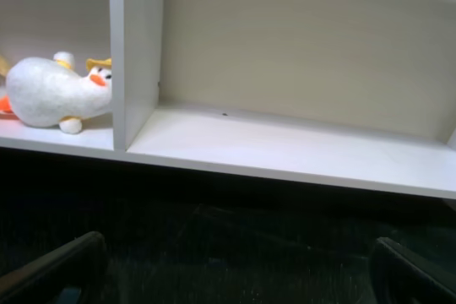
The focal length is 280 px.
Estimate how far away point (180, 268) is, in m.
0.295
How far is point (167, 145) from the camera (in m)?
0.333
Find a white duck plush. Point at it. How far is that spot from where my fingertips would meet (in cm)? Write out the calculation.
Where the fingertips would meet: at (239, 239), depth ≈ 9.9 cm
White duck plush: at (57, 97), depth ≈ 29.3 cm
Forward = object depth − fingertip depth = 29.3 − 9.9 = 19.4 cm
Right of the fingertips ≈ -19.4 cm
Down from the fingertips ≈ -9.1 cm
Distance = √(forward² + right² + down²) = √(19.4² + (-19.4)² + (-9.1)²) = 28.9 cm
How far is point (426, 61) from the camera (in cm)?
47.3
